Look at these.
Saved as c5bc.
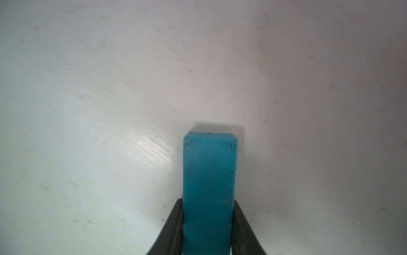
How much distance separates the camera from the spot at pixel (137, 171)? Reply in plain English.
In camera coordinates, the spot at pixel (137, 171) has a depth of 3.6 inches.
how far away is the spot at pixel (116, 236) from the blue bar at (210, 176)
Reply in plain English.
The 3D distance between the blue bar at (210, 176) and the spot at pixel (116, 236) comes to 3.2 inches.
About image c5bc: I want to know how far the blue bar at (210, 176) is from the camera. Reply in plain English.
The distance from the camera to the blue bar at (210, 176) is 3.1 inches.
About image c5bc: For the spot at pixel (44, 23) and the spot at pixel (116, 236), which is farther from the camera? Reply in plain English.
Of the two, the spot at pixel (44, 23) and the spot at pixel (116, 236), the farther is the spot at pixel (116, 236).
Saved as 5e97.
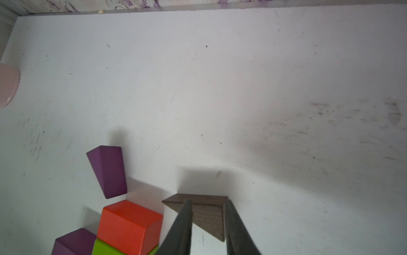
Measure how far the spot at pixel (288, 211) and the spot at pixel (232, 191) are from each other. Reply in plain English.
The straight-line distance between the spot at pixel (288, 211) and the spot at pixel (232, 191) is 2.0 inches.
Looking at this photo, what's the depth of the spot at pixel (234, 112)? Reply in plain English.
The camera is separated from the spot at pixel (234, 112) by 6.2 inches.
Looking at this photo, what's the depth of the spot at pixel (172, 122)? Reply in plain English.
The distance from the camera to the spot at pixel (172, 122) is 7.0 inches.
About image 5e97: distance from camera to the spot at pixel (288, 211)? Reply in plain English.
The spot at pixel (288, 211) appears at a camera distance of 5.0 inches.
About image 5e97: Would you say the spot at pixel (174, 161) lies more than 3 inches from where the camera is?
yep
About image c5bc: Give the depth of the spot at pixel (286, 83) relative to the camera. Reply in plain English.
The distance from the camera to the spot at pixel (286, 83) is 3.3 inches.
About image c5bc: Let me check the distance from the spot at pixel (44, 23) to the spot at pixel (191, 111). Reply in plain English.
A string stretched from the spot at pixel (44, 23) to the spot at pixel (191, 111) would measure 3.6 inches.
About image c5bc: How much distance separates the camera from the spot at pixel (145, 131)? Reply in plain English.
The distance between the lens and the spot at pixel (145, 131) is 3.4 inches.
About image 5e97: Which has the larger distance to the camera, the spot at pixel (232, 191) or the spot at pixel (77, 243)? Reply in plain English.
Comparing the spot at pixel (232, 191) with the spot at pixel (77, 243), the object at greater depth is the spot at pixel (77, 243).
